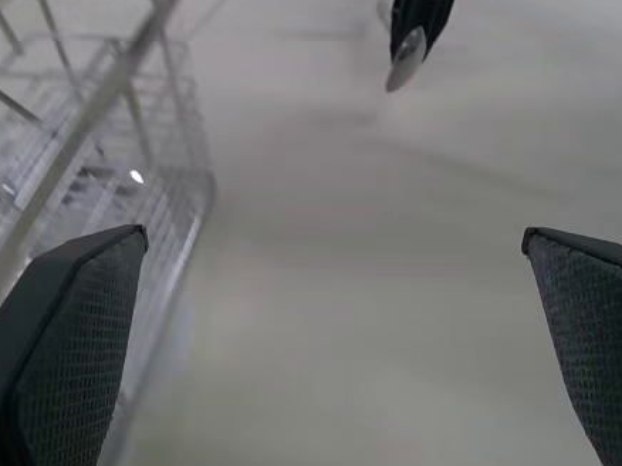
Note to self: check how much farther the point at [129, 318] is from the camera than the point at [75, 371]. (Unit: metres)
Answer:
0.023 meters
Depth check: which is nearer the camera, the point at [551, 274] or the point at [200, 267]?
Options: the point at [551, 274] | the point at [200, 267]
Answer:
the point at [551, 274]
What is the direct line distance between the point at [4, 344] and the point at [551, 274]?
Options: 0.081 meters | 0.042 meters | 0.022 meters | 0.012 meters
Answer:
0.081 meters
